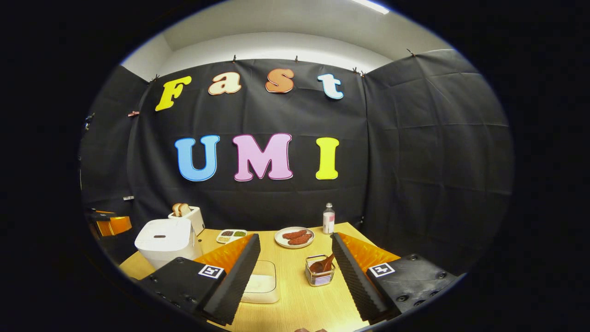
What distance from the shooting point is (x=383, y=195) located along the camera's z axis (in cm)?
92.8

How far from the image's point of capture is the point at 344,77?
3.404 ft

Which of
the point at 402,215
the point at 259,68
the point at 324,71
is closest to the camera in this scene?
the point at 402,215

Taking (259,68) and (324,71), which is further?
(324,71)

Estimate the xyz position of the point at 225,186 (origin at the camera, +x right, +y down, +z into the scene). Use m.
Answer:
(-0.429, 0.122, 0.833)

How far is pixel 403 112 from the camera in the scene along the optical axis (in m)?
0.78

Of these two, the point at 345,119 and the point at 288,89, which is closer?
the point at 288,89

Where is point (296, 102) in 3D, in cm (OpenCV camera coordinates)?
(0.5, -52.5, 92.8)

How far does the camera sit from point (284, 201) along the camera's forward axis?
91.7cm

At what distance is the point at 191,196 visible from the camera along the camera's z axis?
2.511 ft

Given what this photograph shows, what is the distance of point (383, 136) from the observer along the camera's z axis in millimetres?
963

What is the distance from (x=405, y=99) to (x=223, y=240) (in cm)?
155.9

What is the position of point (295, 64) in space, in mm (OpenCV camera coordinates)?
(3, -967, 915)

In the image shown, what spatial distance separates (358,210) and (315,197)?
0.41 metres

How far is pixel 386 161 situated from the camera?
936 millimetres

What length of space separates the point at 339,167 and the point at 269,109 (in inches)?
25.68

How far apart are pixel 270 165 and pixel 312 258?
0.65 metres

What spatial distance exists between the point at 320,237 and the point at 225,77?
4.303ft

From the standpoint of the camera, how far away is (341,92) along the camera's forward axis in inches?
40.29

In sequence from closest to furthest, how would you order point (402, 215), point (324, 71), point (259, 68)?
1. point (402, 215)
2. point (259, 68)
3. point (324, 71)

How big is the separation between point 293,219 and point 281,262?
1.479 feet

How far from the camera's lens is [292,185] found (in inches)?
36.58

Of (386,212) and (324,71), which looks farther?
(324,71)
